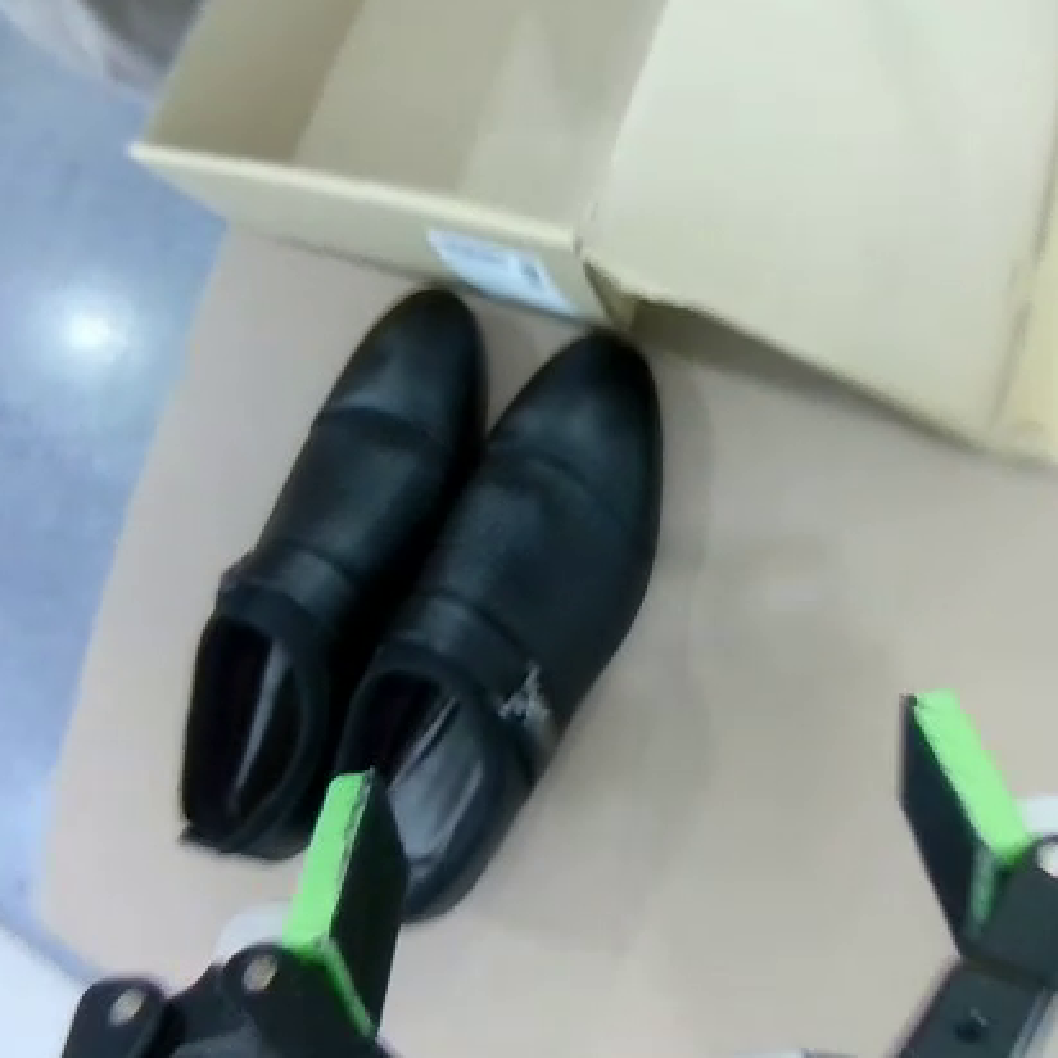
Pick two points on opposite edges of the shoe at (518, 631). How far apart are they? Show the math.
Physical span ≈ 8.6 cm
Edge pixels: (420, 580), (600, 674)
Span in pixels = √((600 − 420)² + (674 − 580)²) = 203 px
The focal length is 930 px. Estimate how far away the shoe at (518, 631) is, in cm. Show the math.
Distance from the camera = focal length × physical span / span in pixels = 930 × 8.6 / 203 = 39.4 cm
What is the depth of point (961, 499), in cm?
38.2
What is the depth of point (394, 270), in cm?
46.1
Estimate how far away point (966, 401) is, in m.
0.38
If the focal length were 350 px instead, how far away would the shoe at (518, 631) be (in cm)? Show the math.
Distance from the camera = focal length × physical span / span in pixels = 350 × 8.6 / 203 = 14.8 cm
